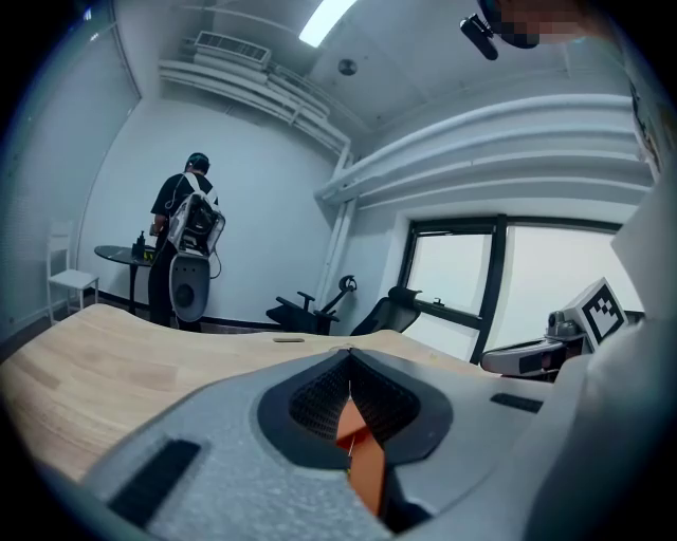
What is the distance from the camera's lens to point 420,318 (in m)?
1.401

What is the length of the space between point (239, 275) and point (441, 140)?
230.0cm

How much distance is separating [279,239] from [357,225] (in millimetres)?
1007

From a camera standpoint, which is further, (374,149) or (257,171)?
(374,149)

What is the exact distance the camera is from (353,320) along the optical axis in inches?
65.95

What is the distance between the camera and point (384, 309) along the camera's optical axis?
1.333m

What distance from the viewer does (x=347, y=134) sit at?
1.985 metres

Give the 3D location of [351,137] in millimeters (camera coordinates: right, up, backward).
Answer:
(140, 2033, -2027)

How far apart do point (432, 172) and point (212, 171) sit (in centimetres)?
223.5

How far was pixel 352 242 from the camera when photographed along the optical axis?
2025 millimetres

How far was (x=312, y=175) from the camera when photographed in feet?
6.708

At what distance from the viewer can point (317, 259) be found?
2255mm

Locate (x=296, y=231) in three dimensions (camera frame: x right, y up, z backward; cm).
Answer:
(-60.3, 51.4, -203.2)

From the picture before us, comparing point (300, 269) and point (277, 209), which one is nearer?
point (277, 209)

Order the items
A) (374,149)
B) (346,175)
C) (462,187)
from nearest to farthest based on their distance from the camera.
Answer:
1. (462,187)
2. (346,175)
3. (374,149)

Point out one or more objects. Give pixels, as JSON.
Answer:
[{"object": "person", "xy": [169, 196]}]

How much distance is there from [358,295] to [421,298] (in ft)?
2.157

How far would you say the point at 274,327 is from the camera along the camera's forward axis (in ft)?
6.497
